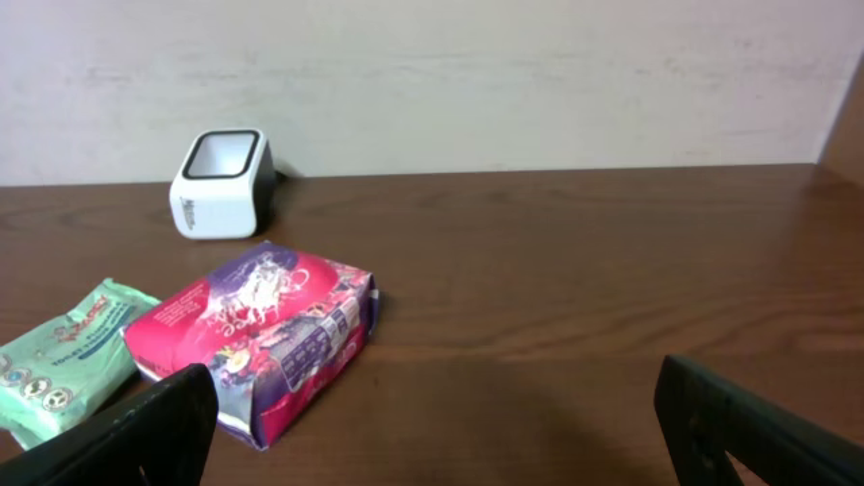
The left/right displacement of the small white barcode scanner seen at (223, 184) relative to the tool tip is 21.0 centimetres left.
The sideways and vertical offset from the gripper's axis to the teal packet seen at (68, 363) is 22.9 centimetres left and 11.3 centimetres down.
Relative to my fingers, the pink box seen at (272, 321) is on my left.
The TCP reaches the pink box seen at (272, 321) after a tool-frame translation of 10.1 centimetres left, 9.2 centimetres down and 16.1 centimetres forward.
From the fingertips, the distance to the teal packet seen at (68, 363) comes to 29.3 centimetres.
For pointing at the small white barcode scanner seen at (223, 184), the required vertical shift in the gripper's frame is down.
